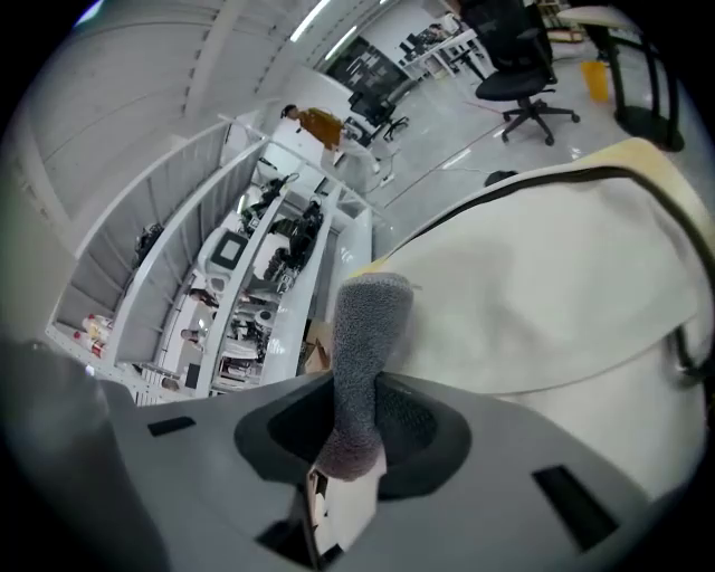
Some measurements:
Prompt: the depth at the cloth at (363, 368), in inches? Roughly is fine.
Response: That's 4 in.

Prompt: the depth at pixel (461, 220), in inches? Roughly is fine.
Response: That's 4 in.

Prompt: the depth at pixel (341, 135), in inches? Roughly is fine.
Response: That's 80 in.

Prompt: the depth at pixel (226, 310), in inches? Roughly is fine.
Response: That's 25 in.

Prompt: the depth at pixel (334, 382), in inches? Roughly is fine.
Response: That's 4 in.

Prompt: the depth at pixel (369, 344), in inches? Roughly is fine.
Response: That's 4 in.

